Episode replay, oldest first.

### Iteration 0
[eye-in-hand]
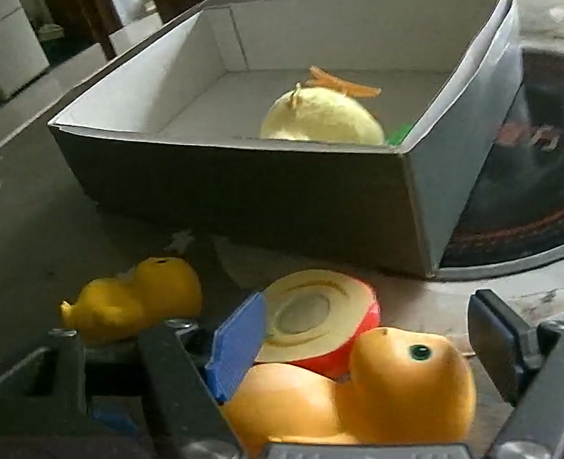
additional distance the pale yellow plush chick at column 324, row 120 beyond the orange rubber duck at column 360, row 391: 11.5 cm.
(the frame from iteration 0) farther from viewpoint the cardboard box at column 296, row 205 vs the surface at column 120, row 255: The surface at column 120, row 255.
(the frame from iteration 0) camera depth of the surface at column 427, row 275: 21.9 cm.

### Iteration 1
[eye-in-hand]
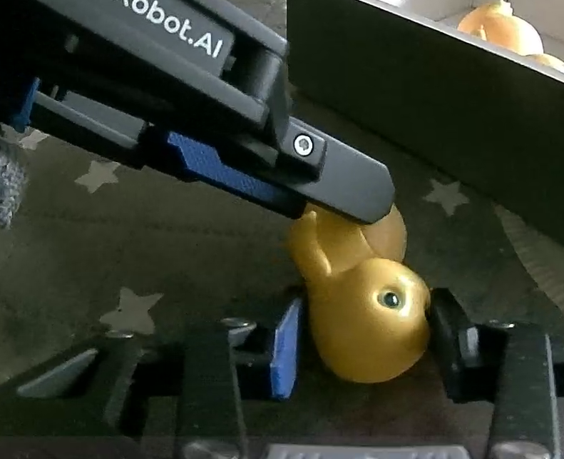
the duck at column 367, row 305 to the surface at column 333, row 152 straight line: 4.0 cm.
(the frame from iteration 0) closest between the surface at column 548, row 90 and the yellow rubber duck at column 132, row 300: The yellow rubber duck at column 132, row 300.

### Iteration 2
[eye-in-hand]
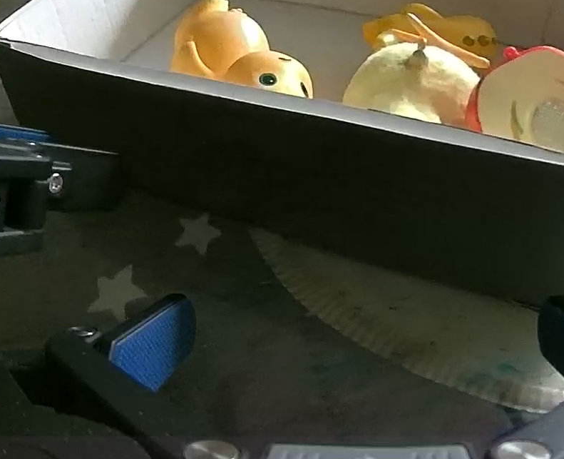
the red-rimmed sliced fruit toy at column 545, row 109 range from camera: 16.0 cm.
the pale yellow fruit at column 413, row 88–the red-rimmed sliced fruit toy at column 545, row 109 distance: 5.1 cm.
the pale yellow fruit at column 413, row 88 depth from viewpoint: 18.9 cm.
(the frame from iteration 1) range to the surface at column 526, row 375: 7.4 cm.
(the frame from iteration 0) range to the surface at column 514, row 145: 26.4 cm.
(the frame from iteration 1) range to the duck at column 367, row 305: 12.1 cm.
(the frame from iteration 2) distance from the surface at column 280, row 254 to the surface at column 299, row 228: 1.4 cm.
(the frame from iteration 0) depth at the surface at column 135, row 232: 35.7 cm.
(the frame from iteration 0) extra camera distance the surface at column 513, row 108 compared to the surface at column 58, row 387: 21.1 cm.
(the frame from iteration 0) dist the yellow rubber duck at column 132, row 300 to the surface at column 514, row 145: 21.2 cm.
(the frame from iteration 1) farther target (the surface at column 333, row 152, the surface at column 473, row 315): The surface at column 473, row 315.
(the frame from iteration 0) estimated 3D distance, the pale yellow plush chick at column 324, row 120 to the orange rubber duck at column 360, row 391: 15.2 cm.
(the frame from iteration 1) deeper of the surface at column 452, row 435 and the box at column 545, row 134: The box at column 545, row 134.
